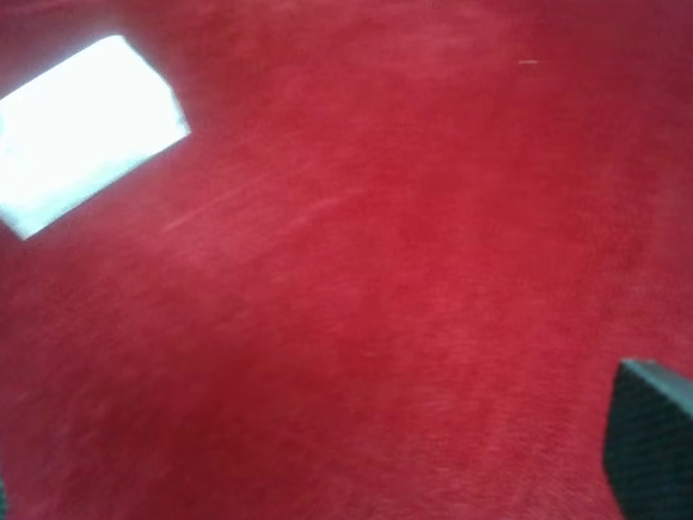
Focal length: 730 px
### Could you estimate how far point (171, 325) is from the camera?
40.3 cm

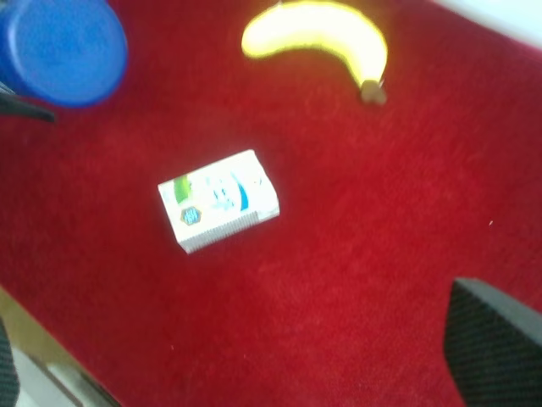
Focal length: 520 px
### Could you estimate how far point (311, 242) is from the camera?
54.5 cm

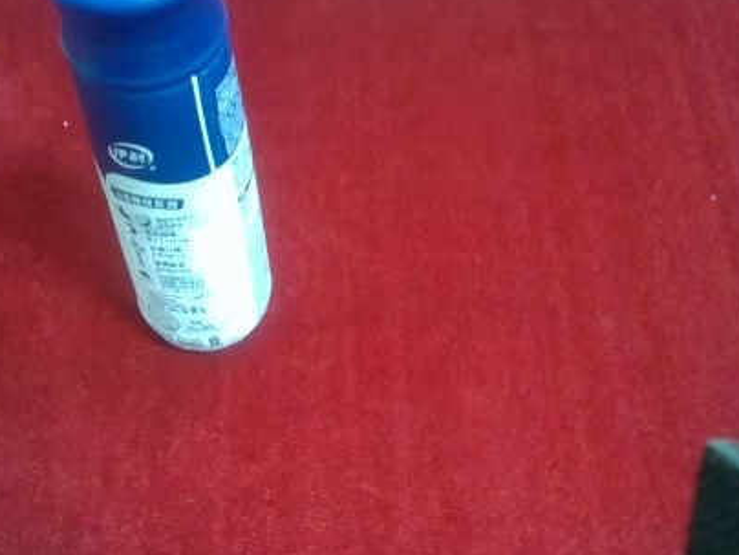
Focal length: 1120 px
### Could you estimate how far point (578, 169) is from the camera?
47.6 cm

